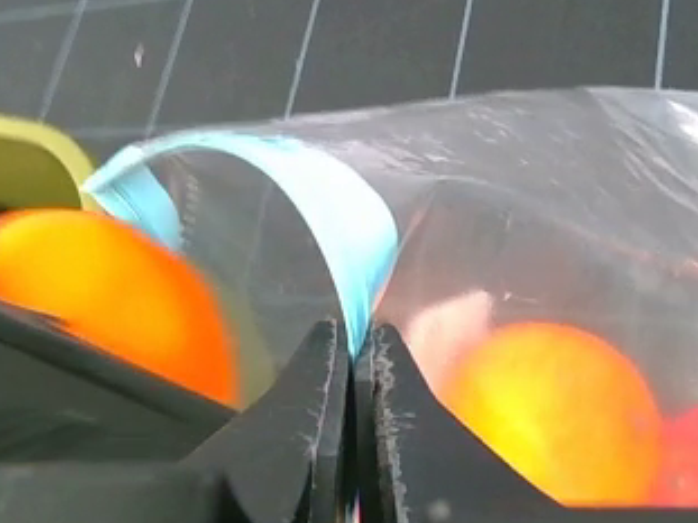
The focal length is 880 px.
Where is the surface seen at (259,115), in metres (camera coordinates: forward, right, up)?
(0.534, -0.054, 0.089)

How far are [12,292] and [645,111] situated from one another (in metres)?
0.33

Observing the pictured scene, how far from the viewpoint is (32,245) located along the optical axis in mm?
175

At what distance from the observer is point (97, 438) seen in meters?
0.15

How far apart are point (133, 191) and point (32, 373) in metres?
0.07

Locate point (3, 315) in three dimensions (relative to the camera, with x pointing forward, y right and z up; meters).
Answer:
(0.142, -0.055, -0.009)

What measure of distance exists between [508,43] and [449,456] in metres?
0.42

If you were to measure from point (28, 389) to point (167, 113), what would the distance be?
0.44 m

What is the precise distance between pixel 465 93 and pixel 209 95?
175 millimetres

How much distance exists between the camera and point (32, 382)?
0.15 metres

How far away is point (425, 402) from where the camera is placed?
0.11 metres

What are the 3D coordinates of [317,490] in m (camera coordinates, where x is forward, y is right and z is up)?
(0.082, -0.003, -0.021)

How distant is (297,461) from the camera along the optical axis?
8.7cm

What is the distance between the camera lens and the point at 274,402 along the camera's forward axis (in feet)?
0.34

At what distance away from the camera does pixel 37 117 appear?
0.63 metres

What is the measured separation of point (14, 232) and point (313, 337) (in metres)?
0.08

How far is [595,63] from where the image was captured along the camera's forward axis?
446 mm

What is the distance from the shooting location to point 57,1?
2.193 ft
